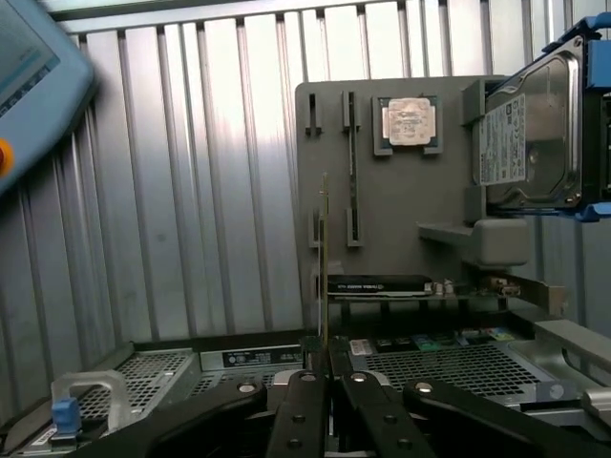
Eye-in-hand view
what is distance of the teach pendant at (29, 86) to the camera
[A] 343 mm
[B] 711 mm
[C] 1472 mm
[A] 343 mm
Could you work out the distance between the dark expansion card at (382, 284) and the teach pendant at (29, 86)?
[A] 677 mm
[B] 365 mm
[B] 365 mm
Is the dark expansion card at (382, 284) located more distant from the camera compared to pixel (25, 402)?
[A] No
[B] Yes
[A] No
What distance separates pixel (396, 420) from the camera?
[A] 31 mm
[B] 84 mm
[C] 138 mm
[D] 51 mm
[B] 84 mm
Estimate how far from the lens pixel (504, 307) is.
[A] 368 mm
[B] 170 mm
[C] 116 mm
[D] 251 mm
[A] 368 mm
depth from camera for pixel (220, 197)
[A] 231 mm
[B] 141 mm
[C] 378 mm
[C] 378 mm
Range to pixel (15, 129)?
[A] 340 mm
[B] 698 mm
[A] 340 mm
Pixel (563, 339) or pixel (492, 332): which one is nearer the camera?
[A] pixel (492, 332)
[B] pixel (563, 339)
[B] pixel (563, 339)
